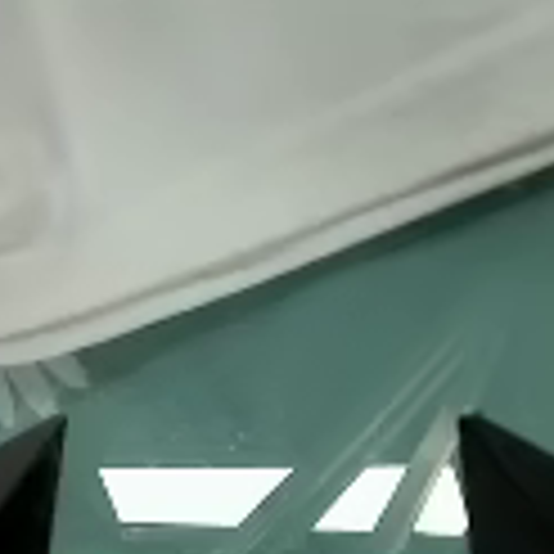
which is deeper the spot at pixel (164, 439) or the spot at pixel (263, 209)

the spot at pixel (164, 439)

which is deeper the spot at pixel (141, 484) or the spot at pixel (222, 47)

the spot at pixel (141, 484)

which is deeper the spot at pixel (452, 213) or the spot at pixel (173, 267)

the spot at pixel (173, 267)

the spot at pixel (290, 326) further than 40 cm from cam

no

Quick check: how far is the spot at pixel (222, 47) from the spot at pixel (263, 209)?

3.7 cm

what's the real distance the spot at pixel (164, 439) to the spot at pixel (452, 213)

11.8 cm

